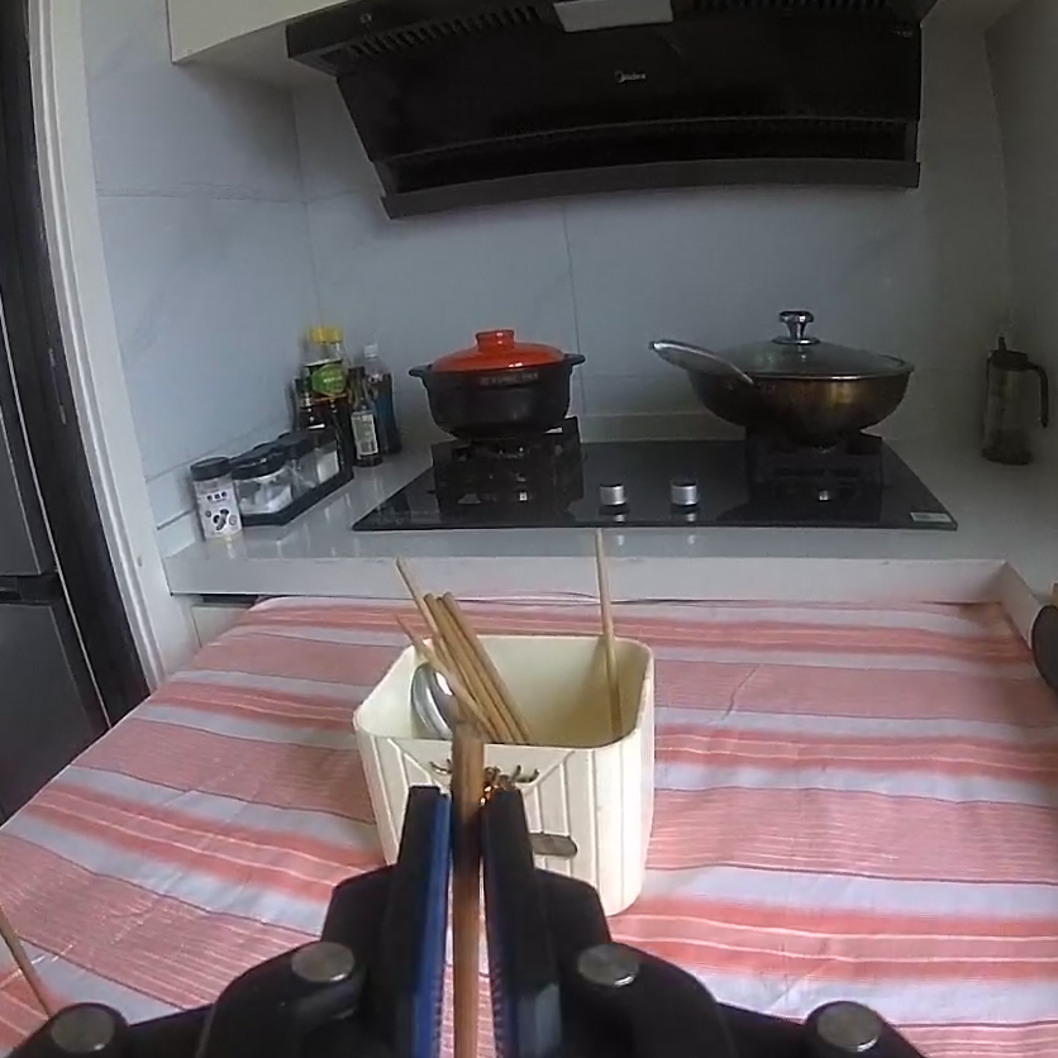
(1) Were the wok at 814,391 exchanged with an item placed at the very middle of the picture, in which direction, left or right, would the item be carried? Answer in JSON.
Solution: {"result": "right"}
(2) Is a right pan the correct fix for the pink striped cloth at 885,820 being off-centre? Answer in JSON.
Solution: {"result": "yes"}
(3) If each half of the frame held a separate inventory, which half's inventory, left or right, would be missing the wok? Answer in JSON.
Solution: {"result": "left"}
